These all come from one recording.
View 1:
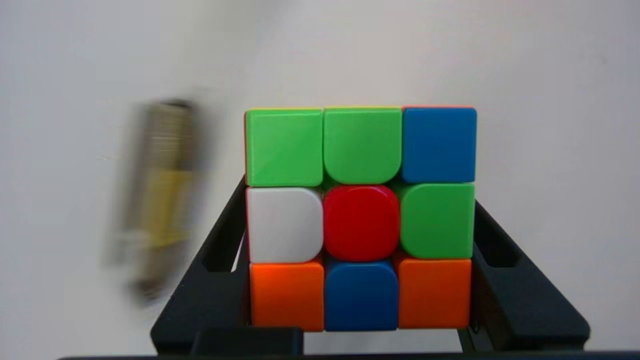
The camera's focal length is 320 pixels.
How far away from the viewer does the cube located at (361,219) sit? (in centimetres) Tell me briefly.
Roughly 8.1 cm.
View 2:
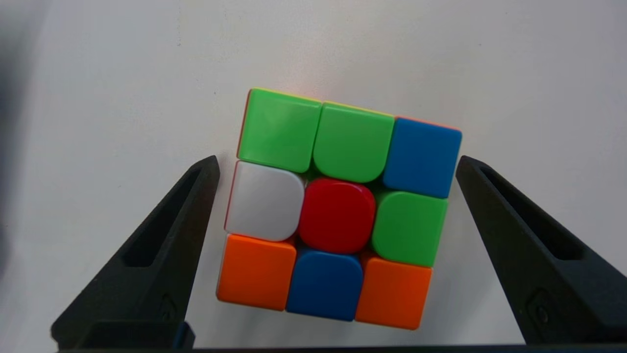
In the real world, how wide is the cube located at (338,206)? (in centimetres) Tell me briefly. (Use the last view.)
Something like 1.9 cm.
